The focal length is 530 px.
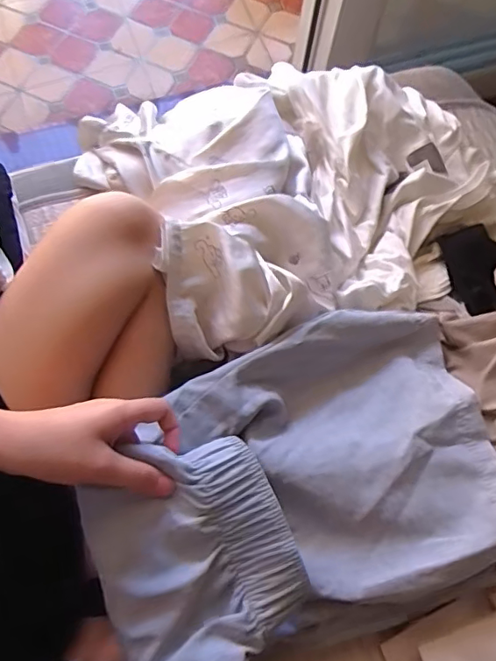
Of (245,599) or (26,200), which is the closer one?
(245,599)

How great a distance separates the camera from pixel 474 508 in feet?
1.396

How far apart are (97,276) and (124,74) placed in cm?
92.1

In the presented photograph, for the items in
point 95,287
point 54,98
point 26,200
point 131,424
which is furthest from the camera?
point 54,98

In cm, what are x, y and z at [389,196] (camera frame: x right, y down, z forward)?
(14.7, -14.1, 56.0)

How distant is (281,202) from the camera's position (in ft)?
1.629

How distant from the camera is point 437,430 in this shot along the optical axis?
1.442 feet

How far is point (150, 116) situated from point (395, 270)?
0.342 meters

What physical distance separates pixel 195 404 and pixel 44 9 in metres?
1.148

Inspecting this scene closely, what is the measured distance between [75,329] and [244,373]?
0.144 meters

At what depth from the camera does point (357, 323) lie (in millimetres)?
470

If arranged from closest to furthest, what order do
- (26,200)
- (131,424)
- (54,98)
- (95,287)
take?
1. (131,424)
2. (95,287)
3. (26,200)
4. (54,98)

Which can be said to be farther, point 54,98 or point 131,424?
point 54,98

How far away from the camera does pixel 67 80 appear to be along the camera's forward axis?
3.761 ft

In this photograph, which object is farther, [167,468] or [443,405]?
[443,405]

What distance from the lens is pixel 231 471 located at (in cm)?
39.2

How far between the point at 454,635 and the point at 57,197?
1.795 ft

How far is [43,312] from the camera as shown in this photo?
0.420 metres

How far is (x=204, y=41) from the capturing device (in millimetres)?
1190

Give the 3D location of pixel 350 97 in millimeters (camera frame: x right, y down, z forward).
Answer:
(110, -252, 569)

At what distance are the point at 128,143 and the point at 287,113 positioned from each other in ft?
0.614

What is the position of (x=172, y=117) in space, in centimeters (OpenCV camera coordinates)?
(-8.9, -25.1, 60.8)

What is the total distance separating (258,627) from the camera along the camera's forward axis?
383 millimetres
